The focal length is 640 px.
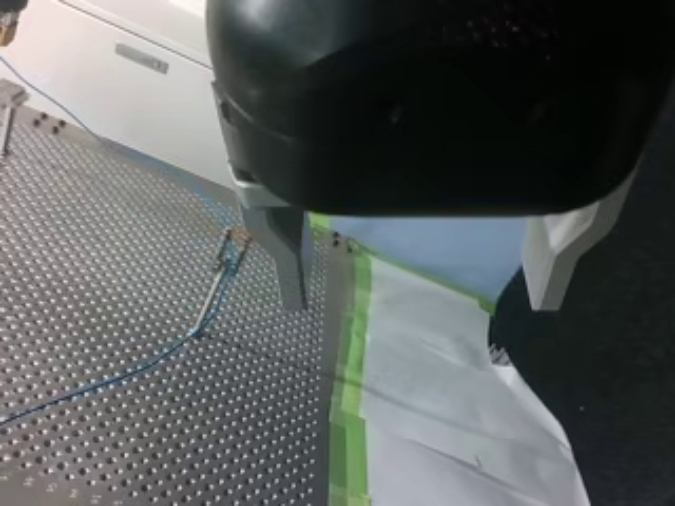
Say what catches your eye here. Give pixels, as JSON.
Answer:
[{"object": "cable", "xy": [106, 382]}, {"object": "clip post", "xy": [226, 258]}]

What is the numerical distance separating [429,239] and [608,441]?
1.912ft

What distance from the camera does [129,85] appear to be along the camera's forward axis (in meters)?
1.526

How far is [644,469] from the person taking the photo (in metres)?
0.855

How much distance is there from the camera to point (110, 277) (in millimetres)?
852

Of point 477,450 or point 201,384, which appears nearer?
point 201,384

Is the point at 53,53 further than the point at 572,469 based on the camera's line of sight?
Yes

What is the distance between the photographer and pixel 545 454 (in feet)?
3.160

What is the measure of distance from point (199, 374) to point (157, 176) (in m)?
0.437

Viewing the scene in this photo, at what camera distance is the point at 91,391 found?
27.50 inches

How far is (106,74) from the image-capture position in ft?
4.960

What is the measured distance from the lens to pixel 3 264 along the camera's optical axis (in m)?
0.791

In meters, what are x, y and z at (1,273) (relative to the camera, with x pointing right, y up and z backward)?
(-0.395, -0.024, -0.778)

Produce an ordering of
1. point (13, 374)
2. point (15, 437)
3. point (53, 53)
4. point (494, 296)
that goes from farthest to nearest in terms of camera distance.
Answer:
point (53, 53), point (494, 296), point (13, 374), point (15, 437)

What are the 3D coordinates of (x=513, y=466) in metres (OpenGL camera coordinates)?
(0.254, -0.309, -0.906)

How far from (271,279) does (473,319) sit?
1.390 feet

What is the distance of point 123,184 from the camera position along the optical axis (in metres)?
1.032

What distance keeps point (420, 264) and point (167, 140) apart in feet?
2.298
